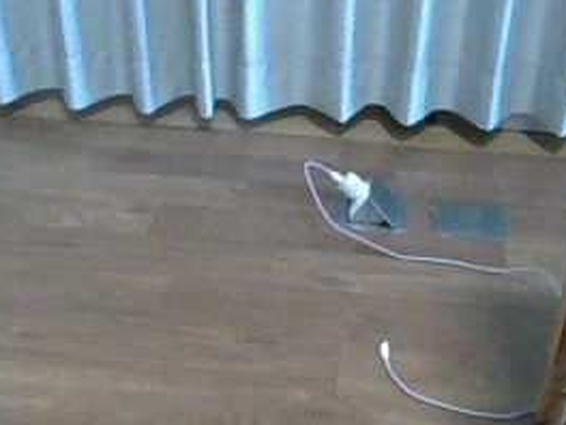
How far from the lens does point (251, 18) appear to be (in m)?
1.672

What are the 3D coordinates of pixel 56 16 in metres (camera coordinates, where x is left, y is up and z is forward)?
(0.431, 0.368, 1.700)

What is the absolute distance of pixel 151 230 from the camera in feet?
4.434

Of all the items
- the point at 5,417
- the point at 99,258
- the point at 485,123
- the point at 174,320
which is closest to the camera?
the point at 5,417

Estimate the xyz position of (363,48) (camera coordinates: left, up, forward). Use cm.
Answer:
(-15.7, 31.2, 172.5)

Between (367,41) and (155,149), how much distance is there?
461 millimetres

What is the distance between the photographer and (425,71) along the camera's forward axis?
1.724m

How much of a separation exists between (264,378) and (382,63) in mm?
900

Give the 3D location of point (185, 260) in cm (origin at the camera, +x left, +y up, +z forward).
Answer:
(14.4, -7.4, 126.9)

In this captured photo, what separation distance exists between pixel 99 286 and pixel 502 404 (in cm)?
57.0

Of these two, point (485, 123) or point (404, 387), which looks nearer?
point (404, 387)

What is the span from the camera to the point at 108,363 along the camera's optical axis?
1033mm

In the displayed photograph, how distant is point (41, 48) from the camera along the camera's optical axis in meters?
1.763

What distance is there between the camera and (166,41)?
1729 millimetres

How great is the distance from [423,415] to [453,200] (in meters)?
0.599

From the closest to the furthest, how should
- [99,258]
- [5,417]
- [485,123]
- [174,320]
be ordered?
1. [5,417]
2. [174,320]
3. [99,258]
4. [485,123]

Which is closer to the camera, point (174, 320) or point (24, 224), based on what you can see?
point (174, 320)

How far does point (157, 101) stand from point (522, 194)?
744 mm

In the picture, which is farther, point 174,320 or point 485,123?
point 485,123

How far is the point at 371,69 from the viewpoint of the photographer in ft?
5.739

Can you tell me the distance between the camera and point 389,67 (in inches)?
68.60

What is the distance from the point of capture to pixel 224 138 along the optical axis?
170.8 centimetres

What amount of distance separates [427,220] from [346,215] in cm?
13.4
